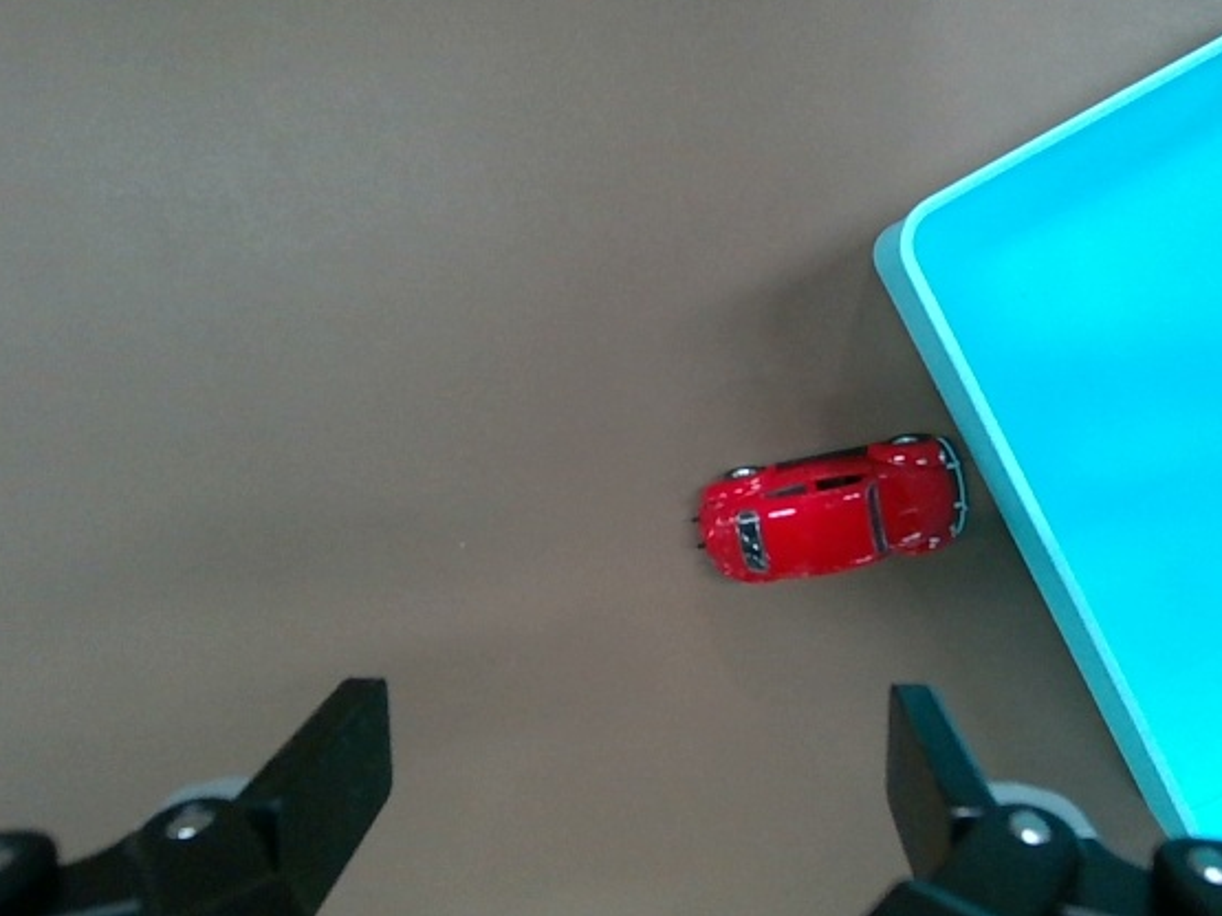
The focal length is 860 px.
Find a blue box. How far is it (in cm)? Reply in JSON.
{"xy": [1150, 307], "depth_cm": 34.9}
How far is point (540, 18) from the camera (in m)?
0.333
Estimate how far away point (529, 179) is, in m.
0.343
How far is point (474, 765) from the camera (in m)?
0.384
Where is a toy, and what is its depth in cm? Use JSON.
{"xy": [846, 509], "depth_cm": 33.2}
